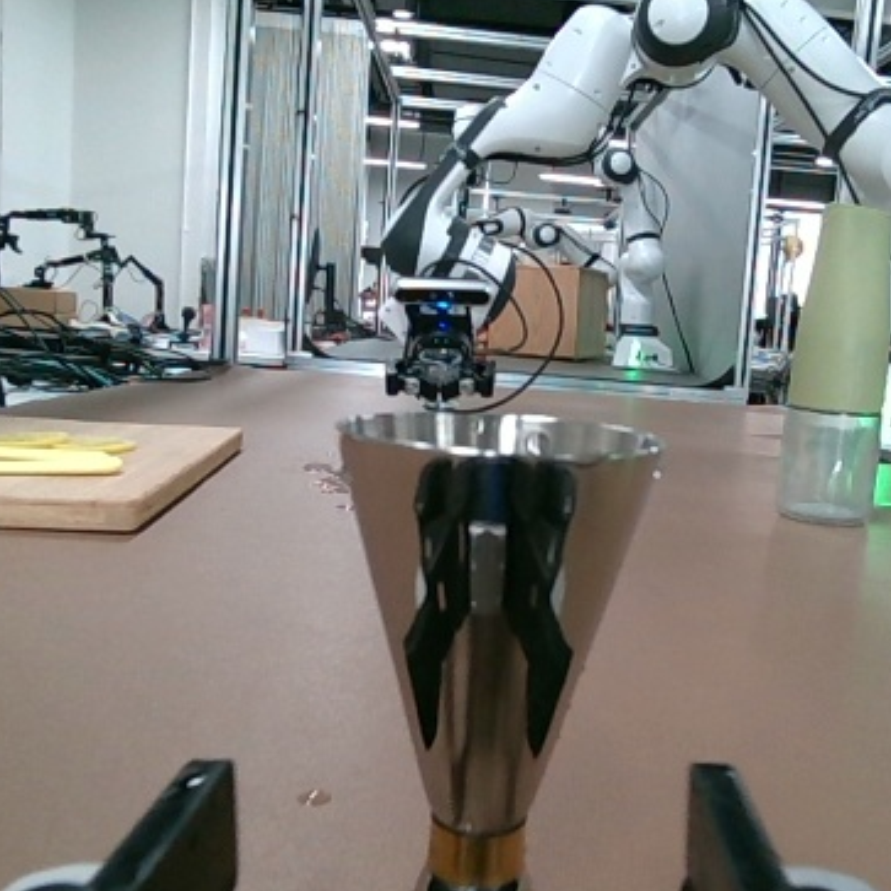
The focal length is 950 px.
What side-to-side motion aligns the claw with the steel jigger seen at (x=494, y=673) in m? Answer: 0.007 m to the right
Does the hand have to go higher or lower in its camera image to point at the steel jigger seen at (x=494, y=673)? Answer: up
depth of the steel jigger seen at (x=494, y=673)
Measure in m. Answer: approx. 0.122 m
